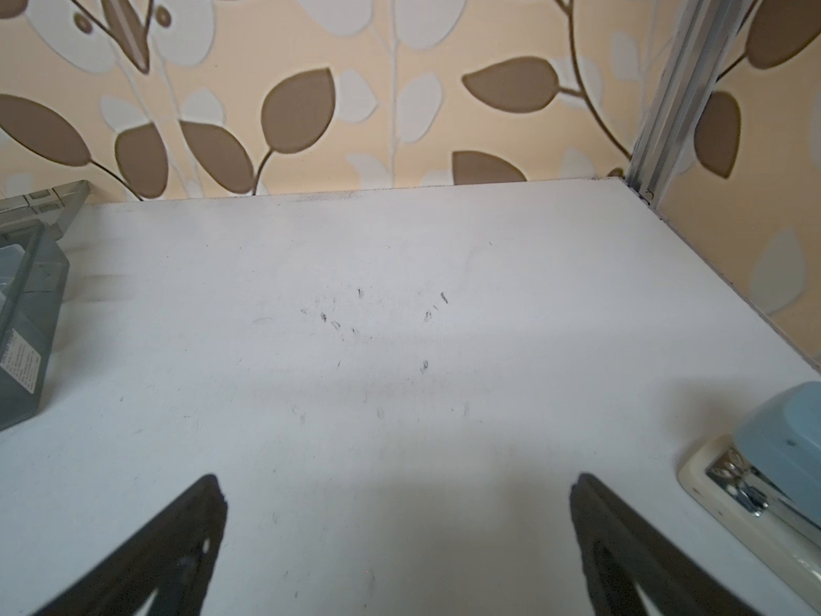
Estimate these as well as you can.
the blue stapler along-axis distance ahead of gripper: 3.1 centimeters
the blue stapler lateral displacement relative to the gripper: right by 15.3 centimeters
